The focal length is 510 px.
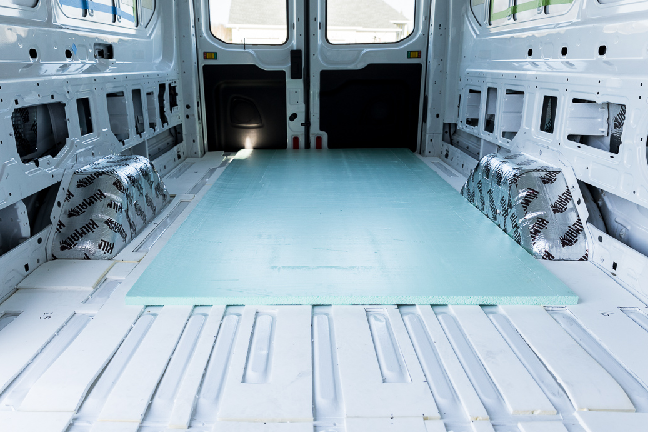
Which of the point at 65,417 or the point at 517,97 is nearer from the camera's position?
the point at 65,417

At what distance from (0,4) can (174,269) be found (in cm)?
157

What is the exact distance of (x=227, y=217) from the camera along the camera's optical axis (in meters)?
3.63

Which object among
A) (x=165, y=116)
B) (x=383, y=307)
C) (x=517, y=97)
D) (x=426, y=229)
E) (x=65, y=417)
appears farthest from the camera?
(x=165, y=116)

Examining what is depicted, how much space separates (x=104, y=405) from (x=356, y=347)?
95 cm

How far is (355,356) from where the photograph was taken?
1.98m

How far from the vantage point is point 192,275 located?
264 cm

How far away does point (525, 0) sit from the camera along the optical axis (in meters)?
3.90

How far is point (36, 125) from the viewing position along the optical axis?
297 cm

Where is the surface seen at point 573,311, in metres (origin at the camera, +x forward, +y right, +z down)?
(2.37, 1.15, 0.44)

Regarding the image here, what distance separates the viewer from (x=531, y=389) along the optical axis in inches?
70.8

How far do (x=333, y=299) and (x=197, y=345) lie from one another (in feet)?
2.23

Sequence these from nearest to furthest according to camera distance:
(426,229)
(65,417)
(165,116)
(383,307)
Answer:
1. (65,417)
2. (383,307)
3. (426,229)
4. (165,116)

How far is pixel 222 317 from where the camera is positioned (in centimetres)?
225

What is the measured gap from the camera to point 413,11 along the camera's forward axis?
6.04m

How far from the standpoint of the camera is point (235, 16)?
6.00 meters

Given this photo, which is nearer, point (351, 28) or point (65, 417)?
point (65, 417)

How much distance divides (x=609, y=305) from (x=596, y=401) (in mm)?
828

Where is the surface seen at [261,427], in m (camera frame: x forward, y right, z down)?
(1.60, -0.20, 0.67)

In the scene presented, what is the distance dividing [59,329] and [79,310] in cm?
18

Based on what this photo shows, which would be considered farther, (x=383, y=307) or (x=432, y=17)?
(x=432, y=17)

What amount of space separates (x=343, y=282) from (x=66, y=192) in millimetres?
1792

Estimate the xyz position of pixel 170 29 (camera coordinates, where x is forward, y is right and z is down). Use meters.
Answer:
(5.56, -1.68, -2.04)
